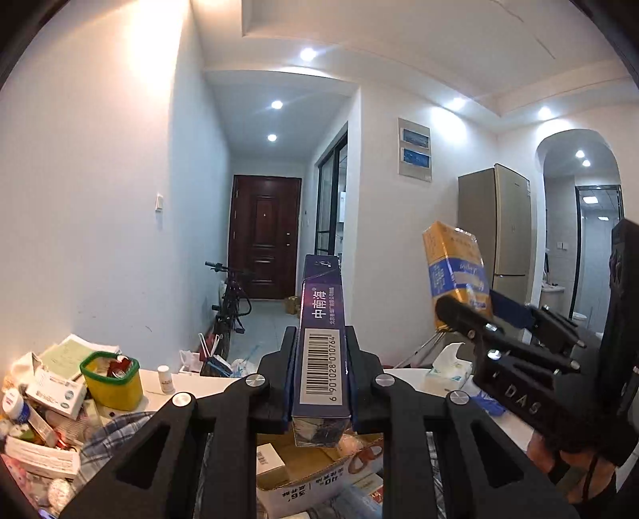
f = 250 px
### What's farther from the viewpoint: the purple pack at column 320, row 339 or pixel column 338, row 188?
Pixel column 338, row 188.

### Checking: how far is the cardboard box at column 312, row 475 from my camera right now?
0.20 meters.

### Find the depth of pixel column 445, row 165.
1.77 meters.

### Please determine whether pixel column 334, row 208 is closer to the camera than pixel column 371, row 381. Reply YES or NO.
NO.

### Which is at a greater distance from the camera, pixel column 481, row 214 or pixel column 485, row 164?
Pixel column 485, row 164.

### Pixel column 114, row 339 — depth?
0.70 meters.

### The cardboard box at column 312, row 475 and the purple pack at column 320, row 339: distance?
0.23 meters.

